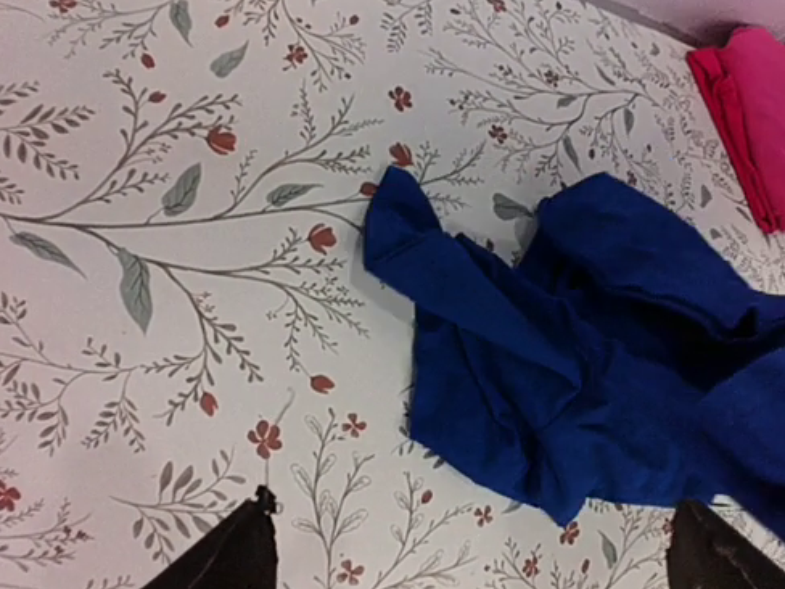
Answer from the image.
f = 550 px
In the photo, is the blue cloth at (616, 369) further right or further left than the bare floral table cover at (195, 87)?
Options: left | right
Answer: right
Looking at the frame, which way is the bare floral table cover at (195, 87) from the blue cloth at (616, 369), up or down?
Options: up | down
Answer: up
